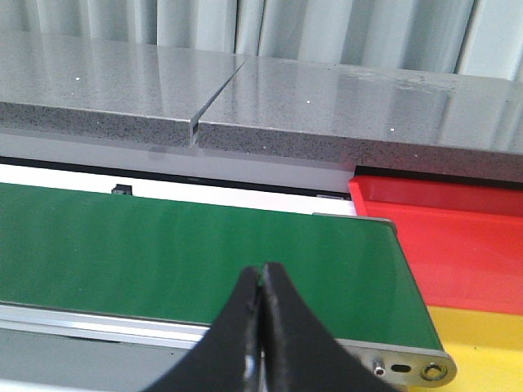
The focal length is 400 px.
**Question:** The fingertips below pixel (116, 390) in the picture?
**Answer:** no

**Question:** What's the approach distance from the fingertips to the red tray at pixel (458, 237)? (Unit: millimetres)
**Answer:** ~328 mm

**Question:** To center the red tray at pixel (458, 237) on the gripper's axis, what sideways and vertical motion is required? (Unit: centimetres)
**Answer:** right by 23.6 cm, then down by 15.4 cm

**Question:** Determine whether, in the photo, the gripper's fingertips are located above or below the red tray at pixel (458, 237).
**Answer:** below

